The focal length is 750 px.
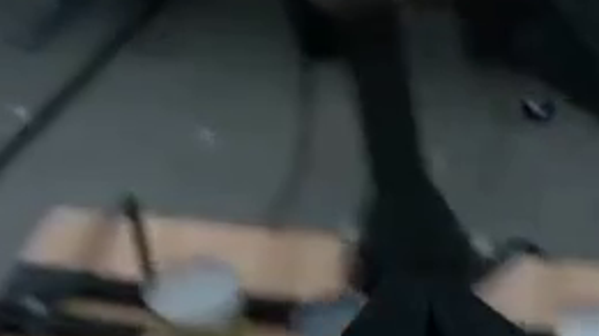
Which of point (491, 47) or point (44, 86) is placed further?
point (44, 86)

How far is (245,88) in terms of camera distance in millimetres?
3013

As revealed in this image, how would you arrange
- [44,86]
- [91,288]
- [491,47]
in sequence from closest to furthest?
[491,47], [91,288], [44,86]

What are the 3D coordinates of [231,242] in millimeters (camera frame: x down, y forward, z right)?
(79, 792, -69)

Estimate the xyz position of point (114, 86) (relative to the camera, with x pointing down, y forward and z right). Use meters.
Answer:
(-0.323, 3.054, -0.728)

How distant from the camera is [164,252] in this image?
78.3 cm

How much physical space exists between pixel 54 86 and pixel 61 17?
686mm

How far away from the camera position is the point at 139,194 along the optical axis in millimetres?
2449

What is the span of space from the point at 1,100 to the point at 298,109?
1.152 m

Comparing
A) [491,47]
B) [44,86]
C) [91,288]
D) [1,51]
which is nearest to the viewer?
[491,47]

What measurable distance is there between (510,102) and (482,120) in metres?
0.174

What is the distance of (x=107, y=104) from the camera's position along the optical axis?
293.1 centimetres

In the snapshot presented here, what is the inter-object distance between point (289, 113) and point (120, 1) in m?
1.376

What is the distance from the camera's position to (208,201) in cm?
239.8

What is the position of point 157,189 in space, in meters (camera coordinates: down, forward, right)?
(0.072, 2.458, -0.450)

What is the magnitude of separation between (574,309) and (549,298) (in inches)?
1.01

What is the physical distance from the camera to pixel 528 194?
88.63 inches

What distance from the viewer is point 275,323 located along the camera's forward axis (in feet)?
2.250

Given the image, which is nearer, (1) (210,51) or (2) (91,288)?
(2) (91,288)

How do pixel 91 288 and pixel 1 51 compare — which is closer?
pixel 91 288

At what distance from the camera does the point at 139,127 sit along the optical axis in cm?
279.4

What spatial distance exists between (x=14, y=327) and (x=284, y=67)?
2519 millimetres

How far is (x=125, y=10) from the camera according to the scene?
3.684m
